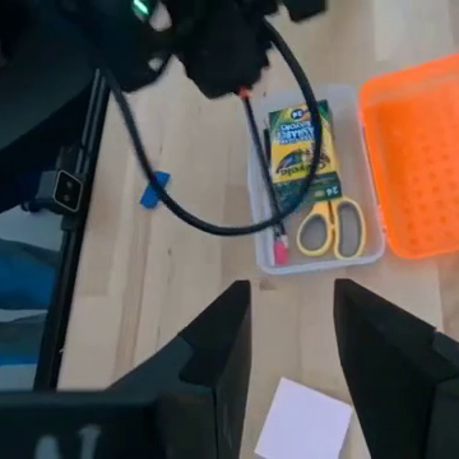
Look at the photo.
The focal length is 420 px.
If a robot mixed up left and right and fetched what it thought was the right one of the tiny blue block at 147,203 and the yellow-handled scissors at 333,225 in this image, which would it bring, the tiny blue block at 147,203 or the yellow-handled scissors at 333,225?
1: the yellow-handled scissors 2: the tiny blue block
2
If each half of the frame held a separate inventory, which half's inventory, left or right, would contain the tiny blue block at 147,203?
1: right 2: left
2
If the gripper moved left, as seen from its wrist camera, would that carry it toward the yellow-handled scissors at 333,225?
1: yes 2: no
2
